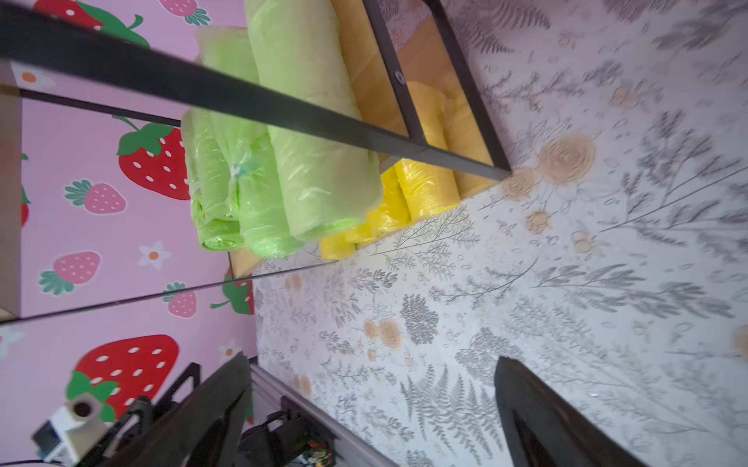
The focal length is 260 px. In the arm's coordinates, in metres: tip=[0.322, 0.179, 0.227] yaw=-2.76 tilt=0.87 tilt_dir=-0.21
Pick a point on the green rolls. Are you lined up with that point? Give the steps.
Green rolls: at (291, 142)
Going straight down, the gripper lands at: (532, 280)
Gap right in the picture ≈ -0.048 m
Gap up in the picture ≈ 0.088 m
Picture right, in the arm's axes = (cos(yaw), sin(yaw)) = (cos(-2.76), sin(-2.76)) = (-0.928, -0.372)
Picture up, in the arm's axes = (-sin(yaw), cos(yaw)) = (0.372, -0.928)
Move = gap right · picture right + gap up · picture up = -0.048 · (-0.928, -0.372) + 0.088 · (0.372, -0.928) = (0.077, -0.064) m
New position = tip + move = (0.322, 0.179) + (0.077, -0.064) = (0.399, 0.115) m
Length of the move = √(0.077² + (-0.064)²) = 0.100 m
Lined up (within 0.02 m)? 0.100 ≥ 0.02, so no
